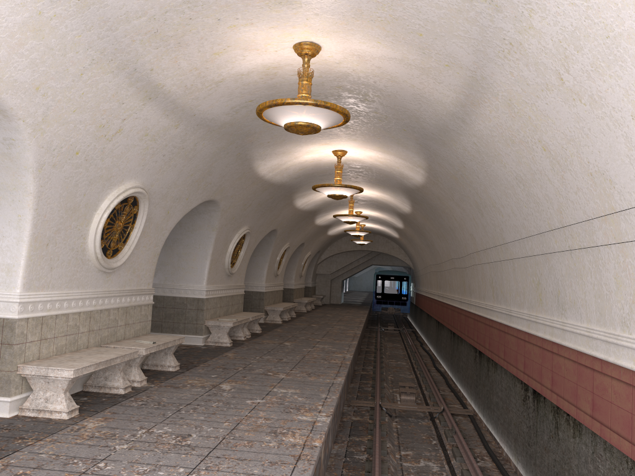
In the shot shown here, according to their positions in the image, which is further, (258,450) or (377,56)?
(377,56)

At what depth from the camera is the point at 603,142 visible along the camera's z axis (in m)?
4.01

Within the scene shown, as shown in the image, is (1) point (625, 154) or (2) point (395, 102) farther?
(2) point (395, 102)

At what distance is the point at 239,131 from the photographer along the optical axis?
8.19 metres

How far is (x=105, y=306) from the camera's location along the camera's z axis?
7303 mm

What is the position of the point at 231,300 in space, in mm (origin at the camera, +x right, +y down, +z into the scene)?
(-2118, 1537, 13562)

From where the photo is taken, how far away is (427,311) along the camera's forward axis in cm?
2230

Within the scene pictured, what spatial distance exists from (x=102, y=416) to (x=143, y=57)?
3629 millimetres

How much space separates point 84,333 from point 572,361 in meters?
5.62

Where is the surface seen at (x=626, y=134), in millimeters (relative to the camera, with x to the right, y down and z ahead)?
(2065, -694, 3673)

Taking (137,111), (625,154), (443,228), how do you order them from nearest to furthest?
(625,154) < (137,111) < (443,228)

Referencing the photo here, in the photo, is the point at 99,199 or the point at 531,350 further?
the point at 531,350

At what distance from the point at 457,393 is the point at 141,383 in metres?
8.22

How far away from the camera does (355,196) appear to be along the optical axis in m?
16.6

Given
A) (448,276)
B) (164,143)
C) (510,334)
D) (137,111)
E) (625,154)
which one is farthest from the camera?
(448,276)

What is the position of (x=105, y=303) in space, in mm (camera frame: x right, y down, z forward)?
(-2814, 869, 7308)

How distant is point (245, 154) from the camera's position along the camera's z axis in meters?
9.28

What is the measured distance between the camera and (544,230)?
240 inches

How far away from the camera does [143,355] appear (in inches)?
284

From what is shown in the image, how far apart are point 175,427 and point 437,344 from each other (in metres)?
14.8

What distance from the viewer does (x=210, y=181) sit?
928 cm

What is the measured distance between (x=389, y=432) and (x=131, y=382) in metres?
4.58

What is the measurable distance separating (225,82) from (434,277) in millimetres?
14335
